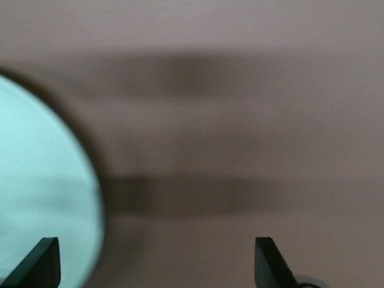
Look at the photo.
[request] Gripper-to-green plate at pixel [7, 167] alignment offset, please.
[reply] You point straight at the green plate at pixel [7, 167] after moving 110mm to the left and 23mm up.
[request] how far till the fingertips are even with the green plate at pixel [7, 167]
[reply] The fingertips would draw even with the green plate at pixel [7, 167] after a forward move of 67mm.
